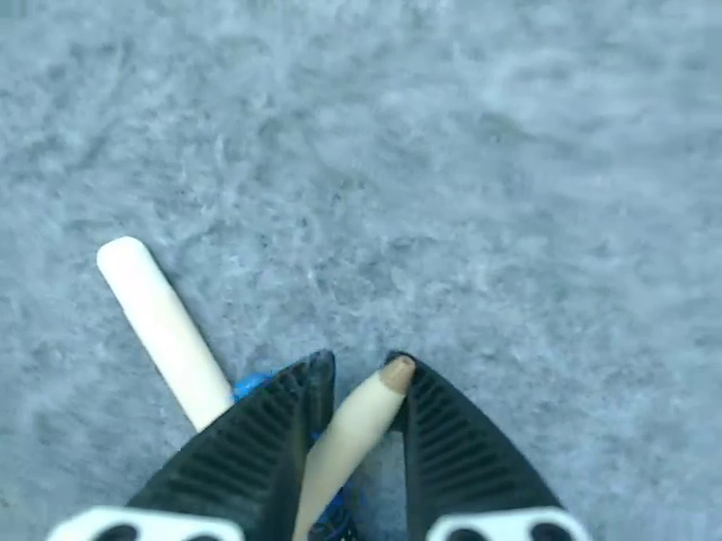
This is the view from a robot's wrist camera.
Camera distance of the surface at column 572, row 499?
around 128 mm
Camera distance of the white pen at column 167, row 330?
around 122 mm
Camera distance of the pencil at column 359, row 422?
around 109 mm
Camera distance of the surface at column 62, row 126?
around 120 mm
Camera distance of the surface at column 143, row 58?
around 113 mm
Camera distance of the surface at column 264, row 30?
around 108 mm
